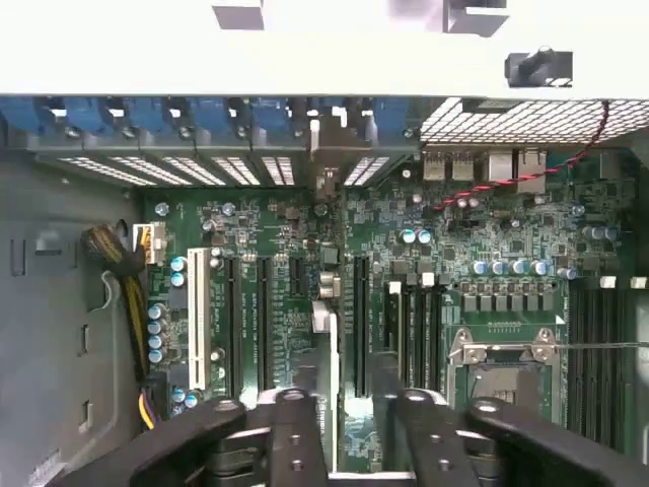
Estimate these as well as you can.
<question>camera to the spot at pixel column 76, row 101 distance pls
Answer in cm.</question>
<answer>12.7</answer>
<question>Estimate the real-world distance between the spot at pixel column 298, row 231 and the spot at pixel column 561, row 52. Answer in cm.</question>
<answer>17.2</answer>
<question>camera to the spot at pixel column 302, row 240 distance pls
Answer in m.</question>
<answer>0.254</answer>
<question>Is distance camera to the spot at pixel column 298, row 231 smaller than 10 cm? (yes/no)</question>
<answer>No.</answer>
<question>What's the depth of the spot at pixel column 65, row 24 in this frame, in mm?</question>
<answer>100</answer>
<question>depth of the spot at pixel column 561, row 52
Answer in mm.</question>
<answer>109</answer>
